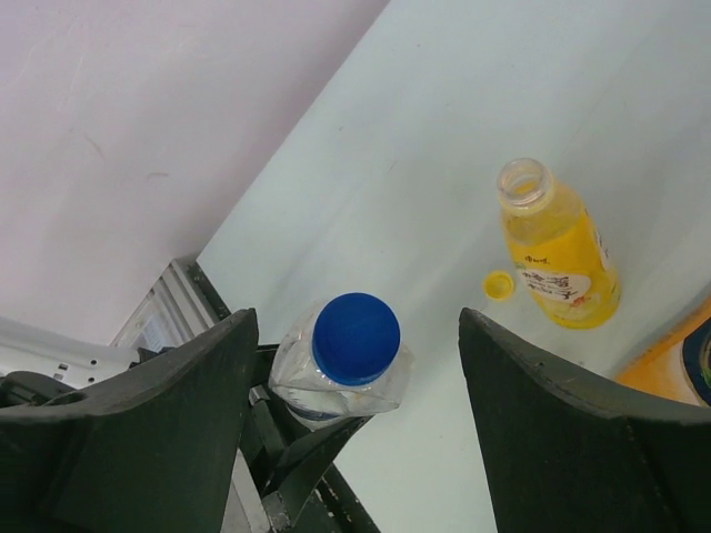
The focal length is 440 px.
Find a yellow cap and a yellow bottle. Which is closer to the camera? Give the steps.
Yellow cap: at (500, 285), depth ≈ 44.3 cm
Yellow bottle: at (563, 265), depth ≈ 27.8 cm
Comparison: 27.8 < 44.3
Closer to the camera: yellow bottle
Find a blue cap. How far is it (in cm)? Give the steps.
Pixel: (357, 330)
Edge pixels: (322, 371), (387, 305)
Span in the image = √((387 − 322)² + (371 − 305)²) = 93 px
Physical span ≈ 3.2 cm
Depth = focal length × physical span ÷ span in the image = 440 × 3.2 ÷ 93 = 15.1 cm
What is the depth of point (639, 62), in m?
0.45
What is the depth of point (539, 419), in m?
0.08
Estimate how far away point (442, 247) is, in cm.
50.1
